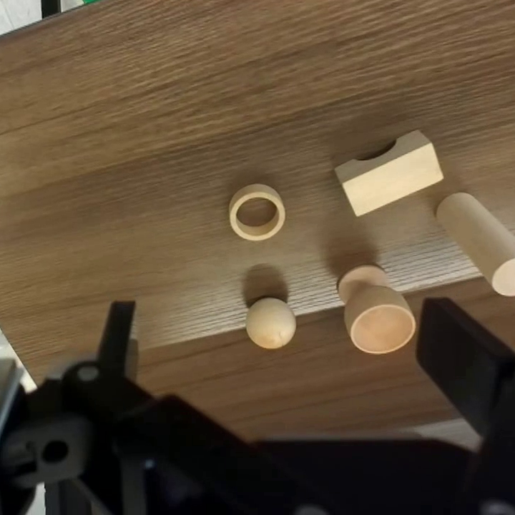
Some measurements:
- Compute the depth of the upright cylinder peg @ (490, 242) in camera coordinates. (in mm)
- It's 334 mm away.
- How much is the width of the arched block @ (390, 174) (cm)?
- My estimate is 3.3 cm.
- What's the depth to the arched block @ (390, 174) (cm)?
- About 35.3 cm from the camera.
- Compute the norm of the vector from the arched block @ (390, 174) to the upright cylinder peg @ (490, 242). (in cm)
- Estimated: 7.6 cm.
